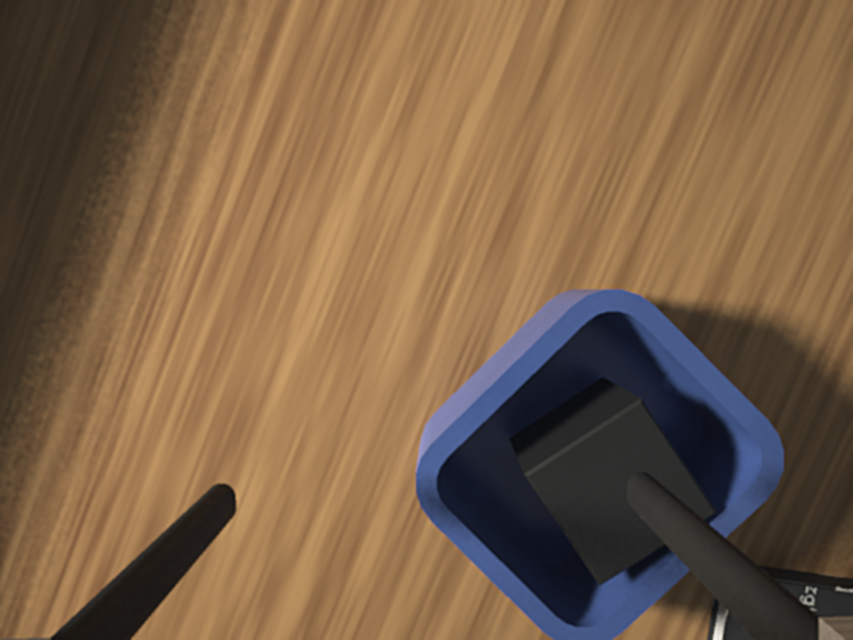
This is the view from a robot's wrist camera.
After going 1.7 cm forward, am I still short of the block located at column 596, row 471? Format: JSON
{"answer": true}
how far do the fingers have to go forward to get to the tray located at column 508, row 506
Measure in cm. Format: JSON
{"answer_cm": 7}
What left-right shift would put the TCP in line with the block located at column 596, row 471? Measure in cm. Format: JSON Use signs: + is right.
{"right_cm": 5}
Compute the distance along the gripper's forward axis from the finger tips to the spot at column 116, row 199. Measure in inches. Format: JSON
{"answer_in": 3}
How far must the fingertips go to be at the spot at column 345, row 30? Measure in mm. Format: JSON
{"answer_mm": 178}
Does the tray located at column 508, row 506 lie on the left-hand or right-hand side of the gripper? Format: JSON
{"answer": "right"}
